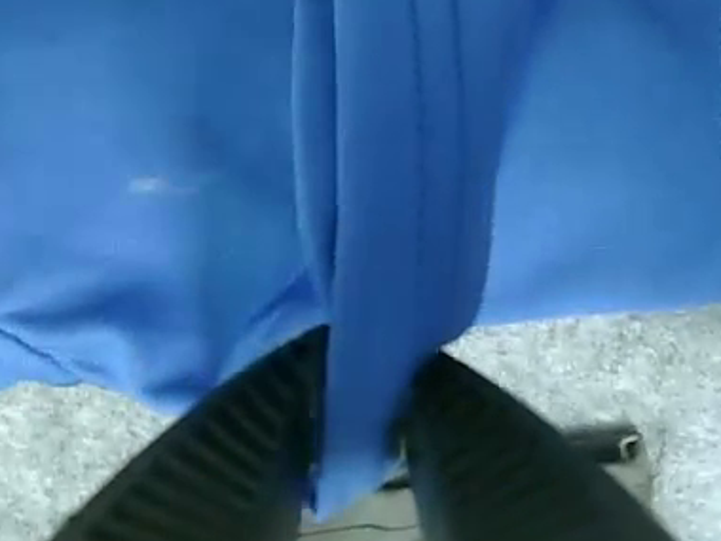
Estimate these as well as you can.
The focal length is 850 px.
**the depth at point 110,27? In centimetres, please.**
approx. 17.9 cm

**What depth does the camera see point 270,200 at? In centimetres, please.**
approx. 19.0 cm

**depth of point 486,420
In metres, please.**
approx. 0.110 m

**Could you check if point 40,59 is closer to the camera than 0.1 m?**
no

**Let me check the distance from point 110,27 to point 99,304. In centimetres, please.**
approx. 6.0 cm

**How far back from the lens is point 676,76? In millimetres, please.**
approx. 167 mm

